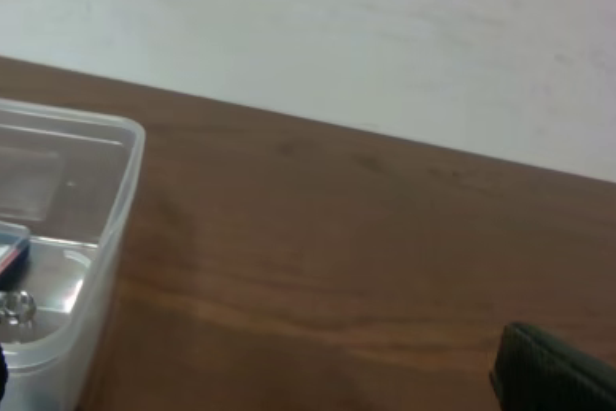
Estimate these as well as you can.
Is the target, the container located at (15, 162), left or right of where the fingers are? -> left
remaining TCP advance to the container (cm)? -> roughly 24.0 centimetres
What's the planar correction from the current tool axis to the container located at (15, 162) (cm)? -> 15.4 centimetres left; 6.1 centimetres down
